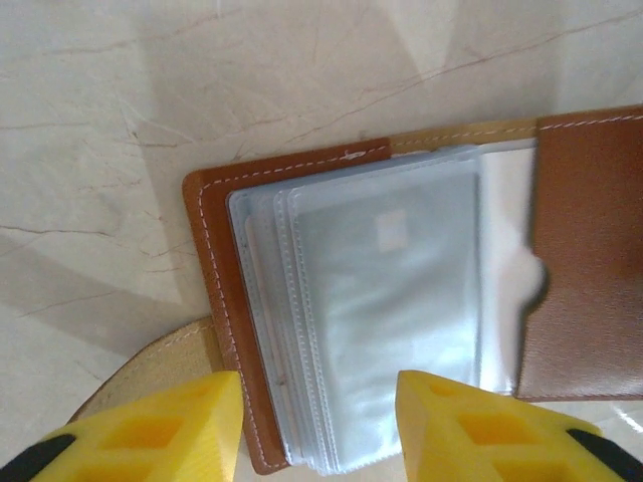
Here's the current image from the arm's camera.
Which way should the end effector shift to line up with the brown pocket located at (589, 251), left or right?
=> right
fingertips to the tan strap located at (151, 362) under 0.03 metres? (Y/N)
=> N
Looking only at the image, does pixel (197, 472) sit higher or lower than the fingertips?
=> lower
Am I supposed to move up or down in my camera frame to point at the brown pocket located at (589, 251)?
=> up
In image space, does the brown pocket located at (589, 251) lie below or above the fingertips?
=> above
